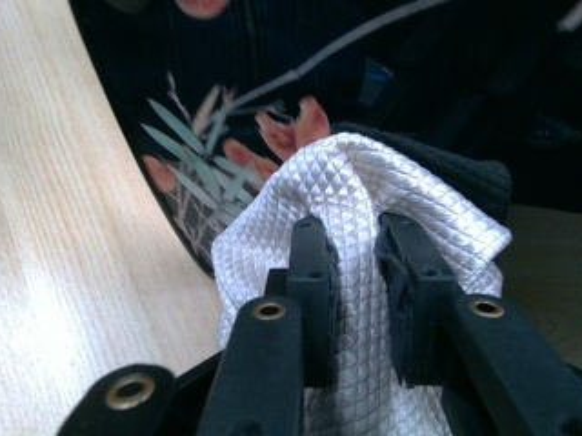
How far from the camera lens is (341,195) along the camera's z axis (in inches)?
3.82

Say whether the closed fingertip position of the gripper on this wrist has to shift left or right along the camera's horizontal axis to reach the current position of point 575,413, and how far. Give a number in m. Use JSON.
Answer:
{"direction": "right", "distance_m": 0.018}

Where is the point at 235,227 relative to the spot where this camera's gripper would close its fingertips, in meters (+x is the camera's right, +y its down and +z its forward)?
(-0.033, -0.006, 0.006)

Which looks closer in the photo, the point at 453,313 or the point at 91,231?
the point at 453,313

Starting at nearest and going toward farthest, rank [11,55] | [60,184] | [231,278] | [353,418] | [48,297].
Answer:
[353,418]
[231,278]
[48,297]
[60,184]
[11,55]

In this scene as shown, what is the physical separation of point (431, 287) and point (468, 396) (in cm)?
1.9

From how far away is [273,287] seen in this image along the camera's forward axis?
8.6 cm

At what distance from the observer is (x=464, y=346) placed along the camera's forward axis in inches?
2.46

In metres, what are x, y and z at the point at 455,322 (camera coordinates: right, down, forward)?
(0.028, 0.018, 0.066)

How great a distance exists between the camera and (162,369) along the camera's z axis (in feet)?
0.206

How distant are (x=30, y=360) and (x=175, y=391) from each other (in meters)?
0.115

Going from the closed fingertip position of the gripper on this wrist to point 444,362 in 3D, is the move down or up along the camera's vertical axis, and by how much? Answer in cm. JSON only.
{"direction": "down", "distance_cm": 1.9}

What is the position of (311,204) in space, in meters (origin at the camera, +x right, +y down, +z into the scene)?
(0.005, -0.003, 0.100)

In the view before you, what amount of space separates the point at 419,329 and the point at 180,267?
119 mm

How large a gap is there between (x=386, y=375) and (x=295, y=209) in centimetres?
4.6

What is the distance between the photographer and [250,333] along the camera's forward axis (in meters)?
0.065

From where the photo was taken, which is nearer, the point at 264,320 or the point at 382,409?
the point at 264,320

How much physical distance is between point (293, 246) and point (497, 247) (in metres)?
0.051

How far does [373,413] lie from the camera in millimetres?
88

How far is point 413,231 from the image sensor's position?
0.091 meters

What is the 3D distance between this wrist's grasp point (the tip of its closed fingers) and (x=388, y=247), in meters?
0.021

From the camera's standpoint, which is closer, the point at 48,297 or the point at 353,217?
the point at 353,217

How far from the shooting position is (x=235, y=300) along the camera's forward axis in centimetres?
10.7

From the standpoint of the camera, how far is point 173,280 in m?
0.167

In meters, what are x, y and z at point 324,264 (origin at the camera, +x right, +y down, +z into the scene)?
(0.007, 0.009, 0.080)

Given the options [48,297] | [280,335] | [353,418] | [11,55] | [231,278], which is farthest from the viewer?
[11,55]

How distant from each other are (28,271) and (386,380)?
14.3cm
